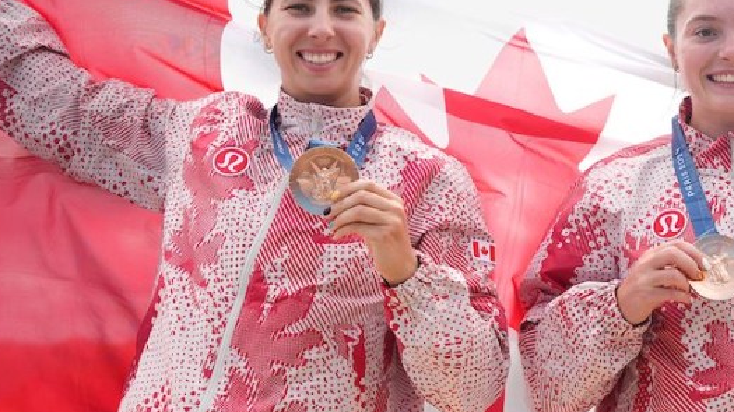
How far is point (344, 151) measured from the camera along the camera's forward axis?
2.48 metres

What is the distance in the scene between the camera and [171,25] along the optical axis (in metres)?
3.57

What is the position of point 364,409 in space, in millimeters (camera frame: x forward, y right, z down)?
(2469, -5, 420)

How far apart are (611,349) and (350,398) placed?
0.54 metres

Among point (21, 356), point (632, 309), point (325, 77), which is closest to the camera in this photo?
point (632, 309)

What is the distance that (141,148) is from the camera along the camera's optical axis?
302 cm

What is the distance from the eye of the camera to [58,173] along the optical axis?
3325mm

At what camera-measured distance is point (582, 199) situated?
2707mm

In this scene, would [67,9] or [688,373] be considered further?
[67,9]

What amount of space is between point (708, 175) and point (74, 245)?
1721 mm

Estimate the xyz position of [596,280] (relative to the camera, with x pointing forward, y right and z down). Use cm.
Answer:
(260, 50, 16)

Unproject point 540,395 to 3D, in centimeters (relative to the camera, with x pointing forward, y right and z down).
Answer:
(254, 37, 41)

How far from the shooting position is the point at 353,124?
9.03ft

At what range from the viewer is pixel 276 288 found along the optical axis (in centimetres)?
245

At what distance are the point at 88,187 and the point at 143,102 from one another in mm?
366

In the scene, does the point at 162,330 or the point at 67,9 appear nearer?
the point at 162,330

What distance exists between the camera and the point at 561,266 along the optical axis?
2638 mm

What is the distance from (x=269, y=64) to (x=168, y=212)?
932mm

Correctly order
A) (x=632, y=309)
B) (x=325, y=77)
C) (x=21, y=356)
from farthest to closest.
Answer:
(x=21, y=356) > (x=325, y=77) > (x=632, y=309)

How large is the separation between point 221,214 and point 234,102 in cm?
38

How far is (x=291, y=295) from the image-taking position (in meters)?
2.44

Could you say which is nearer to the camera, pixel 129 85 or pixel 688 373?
pixel 688 373

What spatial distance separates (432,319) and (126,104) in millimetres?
1138
